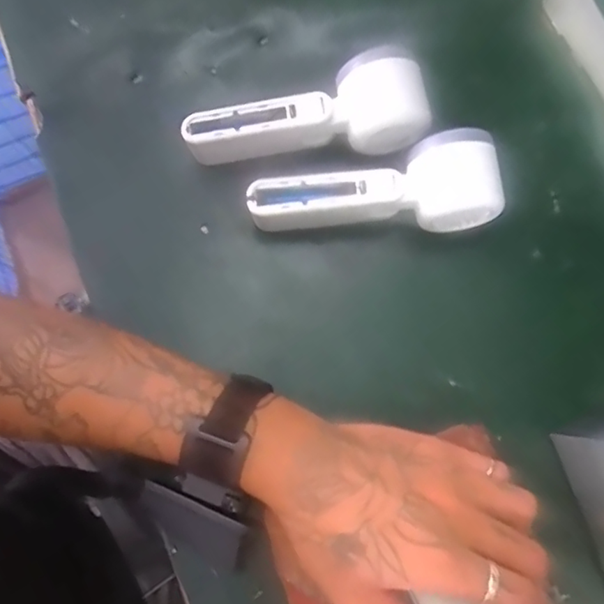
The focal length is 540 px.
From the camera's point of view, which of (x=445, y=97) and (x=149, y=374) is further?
(x=445, y=97)

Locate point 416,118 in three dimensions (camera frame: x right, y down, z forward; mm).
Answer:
(78, -124, 368)

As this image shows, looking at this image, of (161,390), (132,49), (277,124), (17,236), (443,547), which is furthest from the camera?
(17,236)

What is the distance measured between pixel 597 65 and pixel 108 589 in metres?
0.573

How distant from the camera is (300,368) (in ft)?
1.274

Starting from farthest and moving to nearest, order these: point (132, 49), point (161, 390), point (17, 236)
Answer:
point (17, 236), point (132, 49), point (161, 390)

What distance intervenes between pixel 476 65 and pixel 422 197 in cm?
14.0

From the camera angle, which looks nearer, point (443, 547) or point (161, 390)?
point (443, 547)

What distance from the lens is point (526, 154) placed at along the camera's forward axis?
1.305 feet

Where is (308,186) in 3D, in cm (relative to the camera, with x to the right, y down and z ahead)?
(0.4, -7.5, 35.6)

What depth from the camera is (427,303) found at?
0.384m

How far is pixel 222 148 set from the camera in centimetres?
37.6

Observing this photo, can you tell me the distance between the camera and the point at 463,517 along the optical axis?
26.7 centimetres

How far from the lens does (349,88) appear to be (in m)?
0.364

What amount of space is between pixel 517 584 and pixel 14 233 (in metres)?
1.077

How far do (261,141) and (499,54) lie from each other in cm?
19.8

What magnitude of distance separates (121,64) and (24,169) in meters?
0.676

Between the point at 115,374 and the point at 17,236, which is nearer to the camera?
the point at 115,374

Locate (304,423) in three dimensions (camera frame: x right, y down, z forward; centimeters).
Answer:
(0.1, 6.9, 30.8)

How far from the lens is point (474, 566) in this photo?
0.258 m

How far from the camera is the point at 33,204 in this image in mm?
1036

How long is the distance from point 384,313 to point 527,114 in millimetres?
183

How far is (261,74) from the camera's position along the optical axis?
1.436 feet
